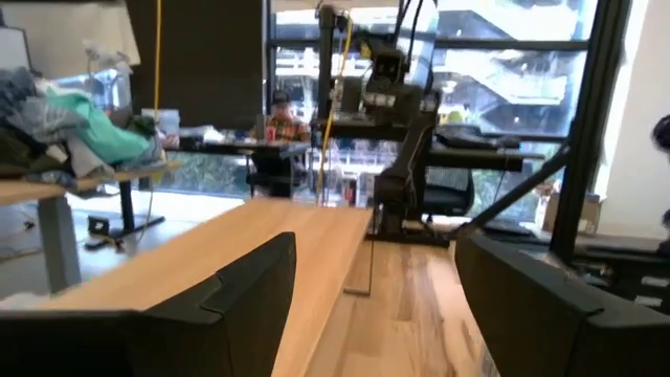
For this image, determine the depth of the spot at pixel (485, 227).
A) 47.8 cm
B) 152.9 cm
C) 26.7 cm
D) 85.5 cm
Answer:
D
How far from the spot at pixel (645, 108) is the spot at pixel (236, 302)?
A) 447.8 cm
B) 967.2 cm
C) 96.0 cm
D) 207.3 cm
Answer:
A
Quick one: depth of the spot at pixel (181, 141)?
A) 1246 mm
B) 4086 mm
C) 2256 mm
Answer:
C
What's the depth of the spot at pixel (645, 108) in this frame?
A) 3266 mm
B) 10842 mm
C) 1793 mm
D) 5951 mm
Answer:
A
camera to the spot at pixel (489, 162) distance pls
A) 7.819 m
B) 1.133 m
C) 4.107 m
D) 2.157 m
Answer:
B
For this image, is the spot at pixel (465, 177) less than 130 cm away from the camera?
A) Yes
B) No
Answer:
B
